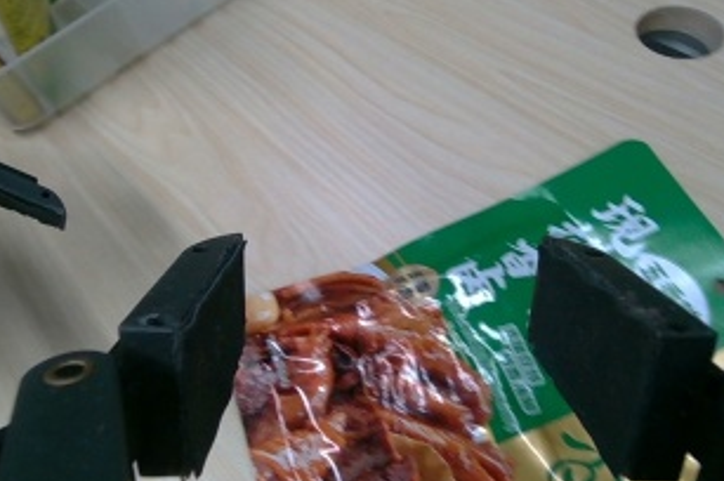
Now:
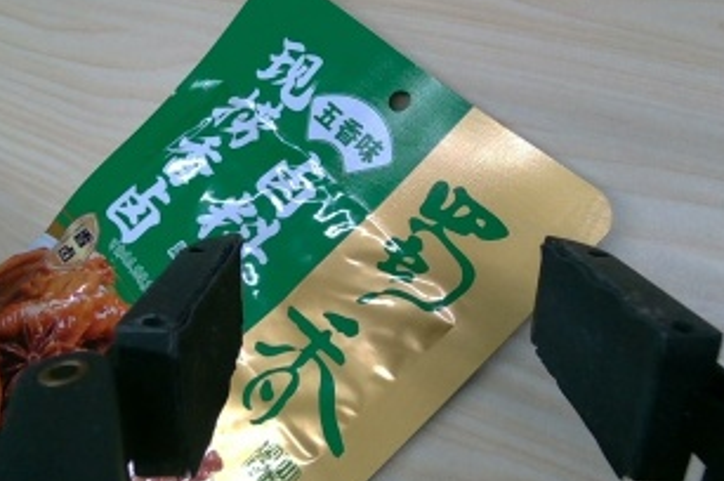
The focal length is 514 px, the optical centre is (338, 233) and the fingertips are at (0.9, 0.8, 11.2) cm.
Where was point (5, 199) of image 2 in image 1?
[338, 220]
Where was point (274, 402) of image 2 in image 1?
out of view
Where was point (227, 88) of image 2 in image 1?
[562, 212]
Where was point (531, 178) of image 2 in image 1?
out of view
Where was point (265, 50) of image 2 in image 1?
[604, 196]
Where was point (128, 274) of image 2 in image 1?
[460, 332]
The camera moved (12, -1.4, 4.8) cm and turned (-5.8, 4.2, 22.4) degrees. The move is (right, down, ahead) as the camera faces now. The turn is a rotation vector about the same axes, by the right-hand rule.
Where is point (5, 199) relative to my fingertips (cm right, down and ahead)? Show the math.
In image 1: (338, 220)
Lens distortion: small
Without the rotation = (338, 220) rotated by (5.8, -4.2, -22.4) degrees = (286, 177)
Parallax in x = 286 - 5 = 281 px
Pixels from centre = 286 - 338 = -52 px
Depth = (focal length · move right - pixels from centre · move ahead) / parallax = (514 · 12 - (-52) · 4.8) / 281 = (6168 - (-249.6)) / 281 = 6417.6 / 281 = 22.8 cm
Right of the camera = (x - centre x) · depth / focal length = (5 - 338) · 22.8 / 514 = -14.8 cm
Down from the camera = (y - centre y) · depth / focal length = (199 - 233) · 22.8 / 514 = -1.5 cm
Offset = (right, down, depth) - fingertips = (-14.8, -1.5, 22.8) - (0.9, 0.8, 11.2) = (-15.7, -2.3, 11.6) cm
Is that point where the fingertips would close? no
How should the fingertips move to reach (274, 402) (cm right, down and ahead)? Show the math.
In image 1: out of view, so can't triangulate
Depth by eye ≈ 15.8 cm
Right of the camera = (x - centre x) · depth / focal length = (274 - 338) · 15.8 / 514 = -2.0 cm
Down from the camera = (y - centre y) · depth / focal length = (402 - 233) · 15.8 / 514 = 5.2 cm
Offset = (right, down, depth) - fingertips = (-2.0, 5.2, 15.8) - (0.9, 0.8, 11.2) = (-2.9, 4.4, 4.6) cm
Is that point where the fingertips would close? no
